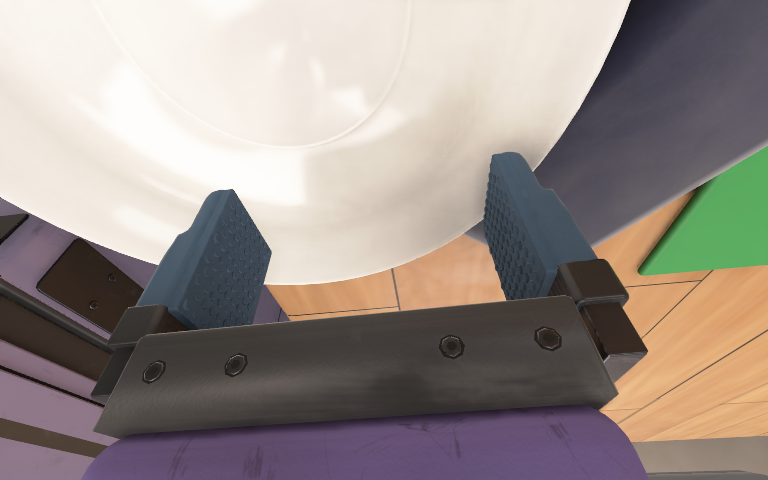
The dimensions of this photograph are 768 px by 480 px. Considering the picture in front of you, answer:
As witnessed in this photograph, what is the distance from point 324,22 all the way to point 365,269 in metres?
0.12

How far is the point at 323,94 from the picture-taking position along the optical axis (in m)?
0.16

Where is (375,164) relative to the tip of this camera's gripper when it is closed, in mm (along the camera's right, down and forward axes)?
(2, -29, 47)

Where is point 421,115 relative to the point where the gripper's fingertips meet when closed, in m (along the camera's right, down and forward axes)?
(0.025, -0.049, 0.027)

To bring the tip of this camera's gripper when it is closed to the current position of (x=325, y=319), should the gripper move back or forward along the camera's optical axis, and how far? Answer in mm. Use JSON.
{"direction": "back", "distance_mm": 61}

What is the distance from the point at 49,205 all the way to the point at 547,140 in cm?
21.1

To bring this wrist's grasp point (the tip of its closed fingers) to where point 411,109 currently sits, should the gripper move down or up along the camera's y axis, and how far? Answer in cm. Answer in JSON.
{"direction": "up", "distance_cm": 5.2}

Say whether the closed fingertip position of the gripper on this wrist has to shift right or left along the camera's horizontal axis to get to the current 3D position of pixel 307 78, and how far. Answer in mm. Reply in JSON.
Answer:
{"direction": "left", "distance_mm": 29}

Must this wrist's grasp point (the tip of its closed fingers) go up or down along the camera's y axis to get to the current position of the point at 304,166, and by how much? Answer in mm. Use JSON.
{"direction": "up", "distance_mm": 29}

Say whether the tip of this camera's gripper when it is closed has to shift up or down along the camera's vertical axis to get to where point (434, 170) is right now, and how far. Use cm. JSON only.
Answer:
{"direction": "up", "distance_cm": 2.3}

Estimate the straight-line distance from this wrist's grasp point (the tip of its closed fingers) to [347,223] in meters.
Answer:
0.06

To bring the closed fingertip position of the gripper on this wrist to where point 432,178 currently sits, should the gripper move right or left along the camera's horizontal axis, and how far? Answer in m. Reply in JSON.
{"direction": "right", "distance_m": 0.032}

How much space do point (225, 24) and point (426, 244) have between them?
0.431ft

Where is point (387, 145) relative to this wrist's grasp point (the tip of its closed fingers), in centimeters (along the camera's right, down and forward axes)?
(0.9, -3.8, 4.0)

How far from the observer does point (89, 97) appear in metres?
0.15

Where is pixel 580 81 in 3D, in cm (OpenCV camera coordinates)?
(6.4, -5.2, 10.5)

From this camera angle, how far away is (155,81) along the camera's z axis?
151mm

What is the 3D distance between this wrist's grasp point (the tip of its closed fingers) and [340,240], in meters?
0.06

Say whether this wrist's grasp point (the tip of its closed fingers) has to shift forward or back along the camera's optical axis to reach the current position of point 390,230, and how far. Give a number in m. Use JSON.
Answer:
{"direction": "forward", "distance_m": 0.046}

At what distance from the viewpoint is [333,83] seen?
0.15 m
